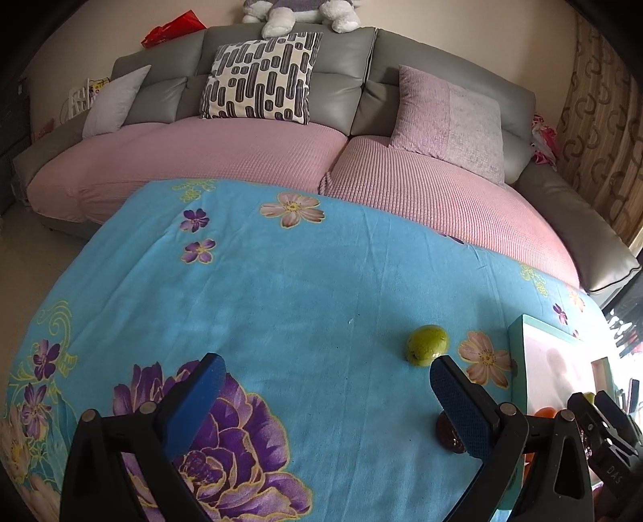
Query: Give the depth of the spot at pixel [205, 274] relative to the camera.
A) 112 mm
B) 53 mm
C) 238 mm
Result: C)
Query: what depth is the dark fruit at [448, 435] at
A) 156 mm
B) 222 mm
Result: A)
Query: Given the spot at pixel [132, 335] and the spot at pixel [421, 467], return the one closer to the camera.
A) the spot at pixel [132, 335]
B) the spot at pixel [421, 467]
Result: B)
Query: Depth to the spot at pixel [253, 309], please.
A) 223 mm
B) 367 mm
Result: A)
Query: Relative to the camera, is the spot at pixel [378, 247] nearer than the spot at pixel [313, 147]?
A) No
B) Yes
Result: B)
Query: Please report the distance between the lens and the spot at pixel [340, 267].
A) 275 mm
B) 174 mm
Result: A)
